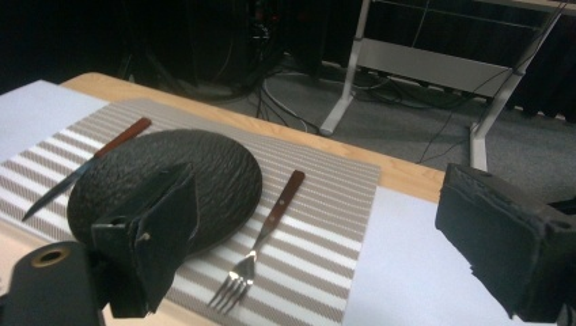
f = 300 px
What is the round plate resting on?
A striped placemat
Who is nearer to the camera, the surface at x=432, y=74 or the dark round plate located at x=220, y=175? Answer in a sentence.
The surface at x=432, y=74 and the dark round plate located at x=220, y=175 differ in depth, and the closer of them is the dark round plate located at x=220, y=175.
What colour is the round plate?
The round plate is black.
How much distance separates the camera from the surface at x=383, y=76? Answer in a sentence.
In this image, the depth of the surface at x=383, y=76 is roughly 201 centimeters.
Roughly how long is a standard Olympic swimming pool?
A standard Olympic swimming pool is 50 metres long.
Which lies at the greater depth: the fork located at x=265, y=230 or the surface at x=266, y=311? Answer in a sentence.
From the camera's viewpoint, the farther of the fork located at x=265, y=230 and the surface at x=266, y=311 is the fork located at x=265, y=230.
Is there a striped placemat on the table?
Yes, there is a striped placemat on the table.
